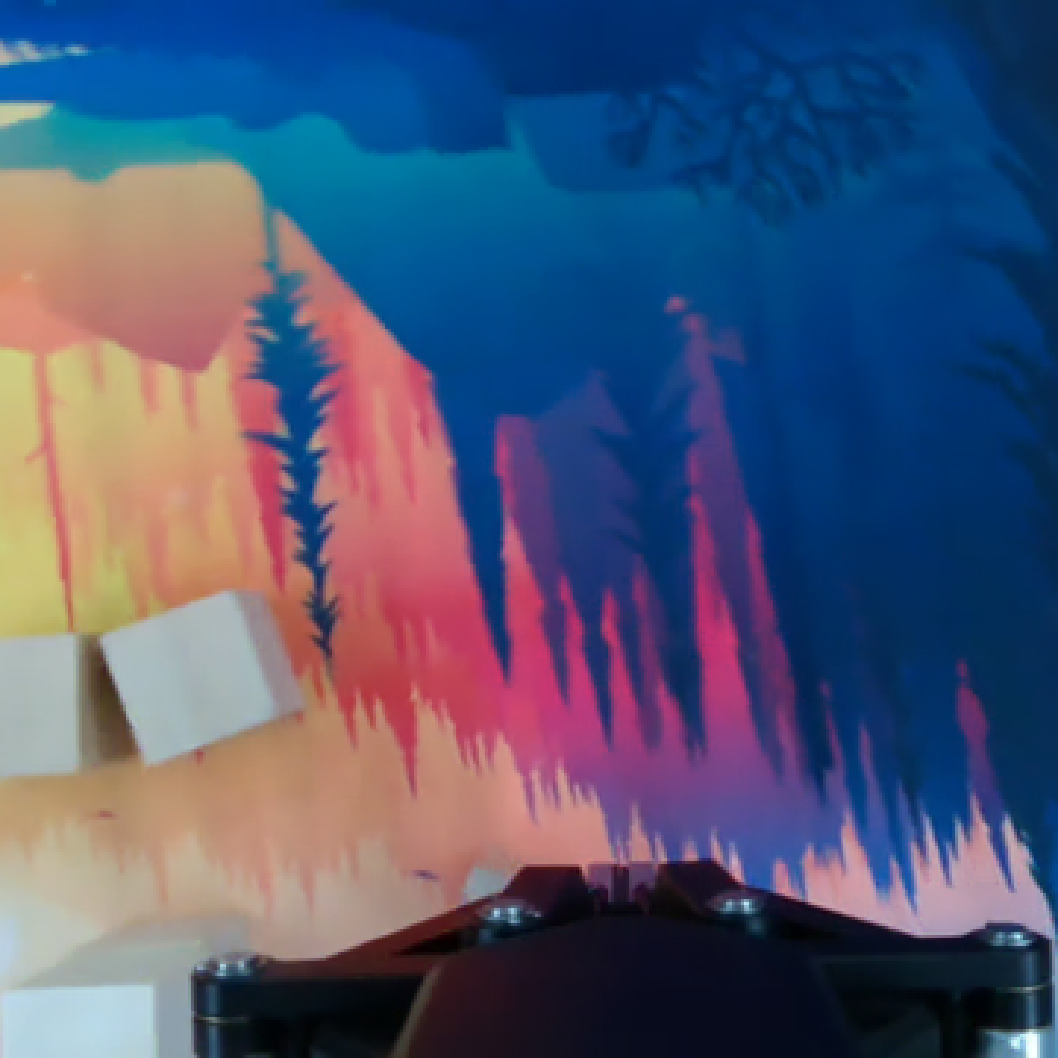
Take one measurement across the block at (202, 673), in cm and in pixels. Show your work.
Real size ~ 3.0 cm
Opposite edges: (179, 610), (226, 737)
Size in the image = sqrt((226 - 179)**2 + (737 - 610)**2) = 135 px
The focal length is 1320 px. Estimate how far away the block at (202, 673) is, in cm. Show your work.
Depth = focal length * real size / size in the image = 1320 * 3.0 / 135 = 29.3 cm
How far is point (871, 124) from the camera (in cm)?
33.3
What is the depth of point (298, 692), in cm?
31.7
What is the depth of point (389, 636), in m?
0.322
